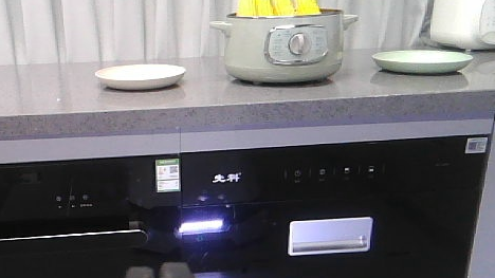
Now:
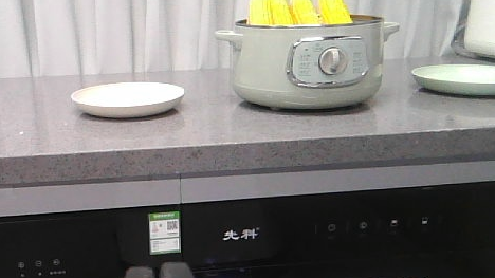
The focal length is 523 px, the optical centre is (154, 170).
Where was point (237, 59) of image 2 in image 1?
[227, 44]
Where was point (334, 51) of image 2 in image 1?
[300, 36]
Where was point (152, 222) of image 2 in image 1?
[158, 167]
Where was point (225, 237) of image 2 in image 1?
[214, 180]
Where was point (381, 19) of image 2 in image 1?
[341, 11]
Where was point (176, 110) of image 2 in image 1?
[178, 85]
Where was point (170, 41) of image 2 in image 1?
[177, 33]
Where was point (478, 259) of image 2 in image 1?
[416, 201]
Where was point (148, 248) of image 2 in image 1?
[155, 187]
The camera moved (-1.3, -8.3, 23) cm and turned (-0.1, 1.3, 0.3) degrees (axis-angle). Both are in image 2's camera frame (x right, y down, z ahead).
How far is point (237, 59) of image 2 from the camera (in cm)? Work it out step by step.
Same point in image 1: (227, 44)
Lens distortion: small
Without the rotation = (227, 44) rotated by (0.1, -1.3, -0.3) degrees = (214, 43)
Disparity in x = 214 - 237 = -23 px
Pixels from centre = 214 - 154 = 60 px
Depth = (focal length * move right - pixels from centre * move ahead) / disparity = (523 * (-1.3) - 60 * 23) / (-23) = (-679.9 - 1380) / (-23) = -2059.9 / (-23) = 89.6 cm
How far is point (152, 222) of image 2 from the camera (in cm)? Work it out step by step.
Same point in image 1: (158, 167)
Lens distortion: small
Without the rotation = (158, 167) rotated by (0.1, -1.3, -0.3) degrees = (146, 166)
Disparity in y = 166 - 222 = -56 px
Pixels from centre = 166 - 170 = -4 px
Depth = (focal length * move down - pixels from centre * move ahead) / disparity = (523 * (-8.3) - (-4) * 23) / (-56) = (-4340.9 - (-92)) / (-56) = -4248.9 / (-56) = 75.9 cm
